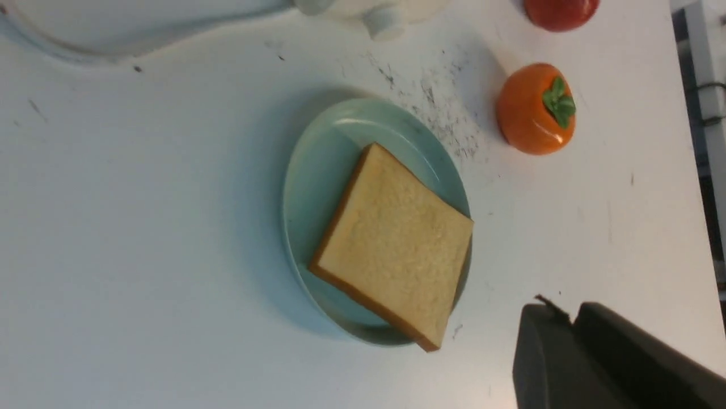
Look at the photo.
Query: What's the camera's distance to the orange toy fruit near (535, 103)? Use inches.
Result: 18.6in
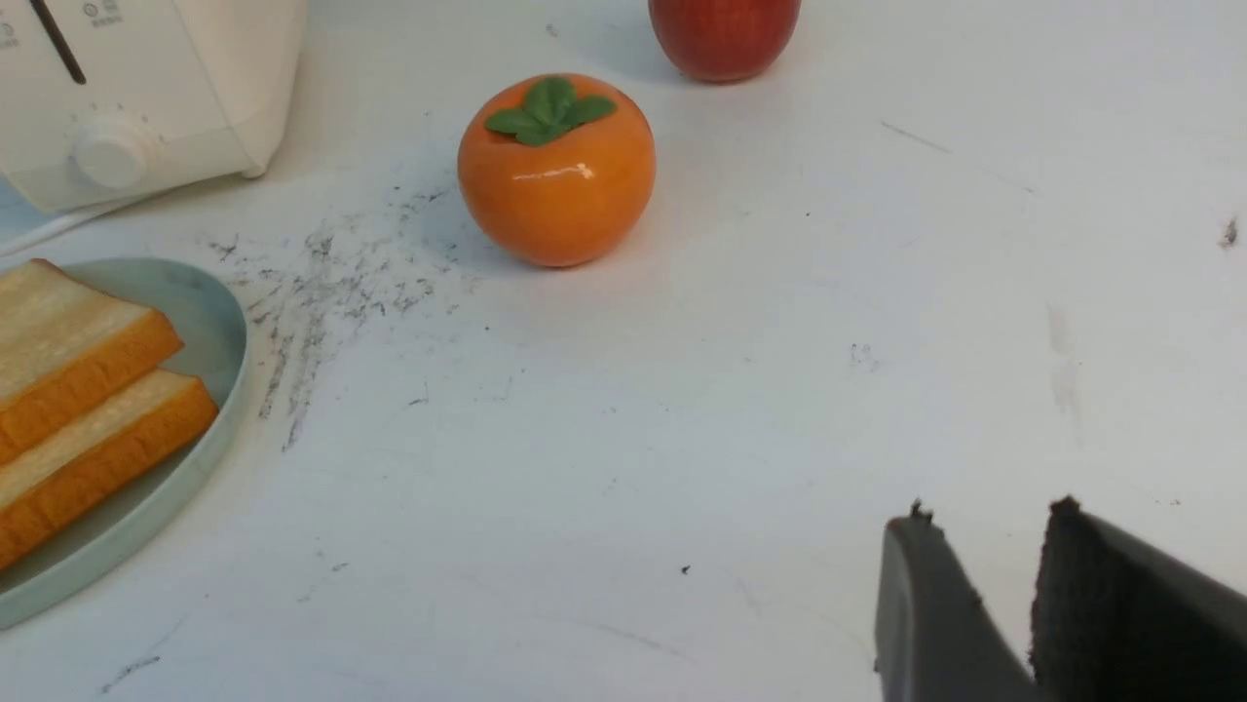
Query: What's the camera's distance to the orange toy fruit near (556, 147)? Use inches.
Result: 13.6in
